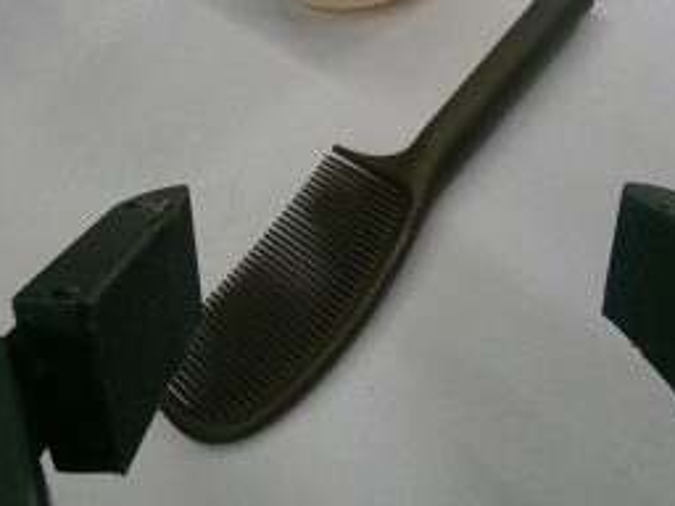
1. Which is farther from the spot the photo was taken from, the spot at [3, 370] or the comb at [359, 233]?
The comb at [359, 233].
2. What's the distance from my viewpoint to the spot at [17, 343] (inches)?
2.9 inches.
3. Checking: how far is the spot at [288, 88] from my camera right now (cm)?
24.1 centimetres.
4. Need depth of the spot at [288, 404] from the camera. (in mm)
175 millimetres.
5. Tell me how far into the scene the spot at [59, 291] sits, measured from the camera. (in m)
0.073 metres.
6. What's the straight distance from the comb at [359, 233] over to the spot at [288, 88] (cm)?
8.4 centimetres.
